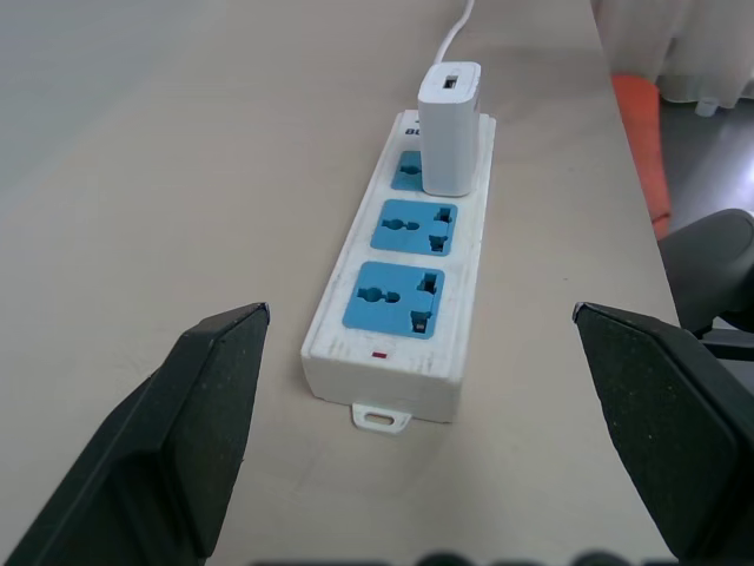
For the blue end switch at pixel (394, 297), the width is 3 centimetres.
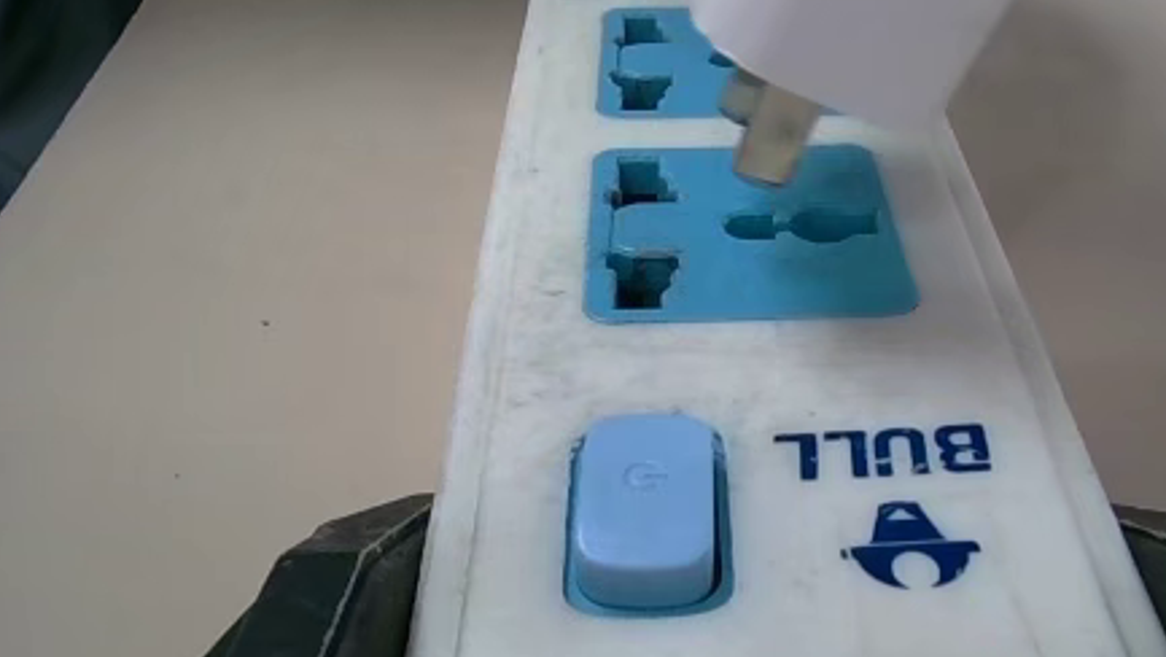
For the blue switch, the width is 1 centimetre.
